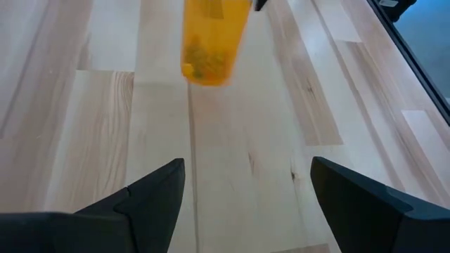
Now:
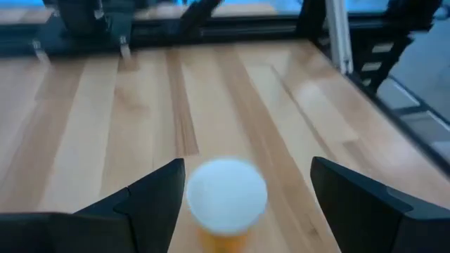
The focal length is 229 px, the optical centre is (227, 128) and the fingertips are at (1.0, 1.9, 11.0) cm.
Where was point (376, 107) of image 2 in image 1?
[394, 38]
